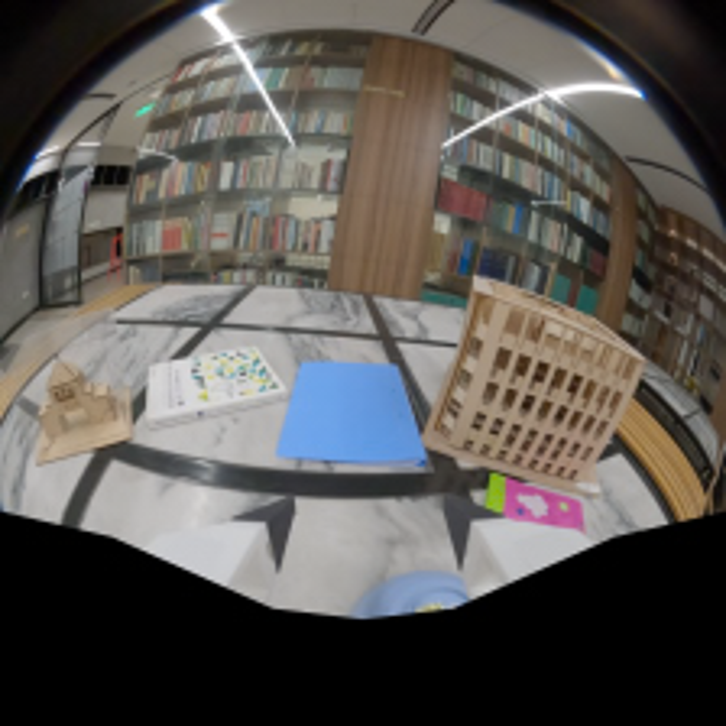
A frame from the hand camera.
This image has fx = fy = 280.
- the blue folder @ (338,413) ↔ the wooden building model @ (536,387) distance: 35 centimeters
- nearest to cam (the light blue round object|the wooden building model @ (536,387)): the light blue round object
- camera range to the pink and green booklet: 36 centimeters
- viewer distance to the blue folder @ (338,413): 52 centimeters
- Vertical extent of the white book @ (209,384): 2 centimeters
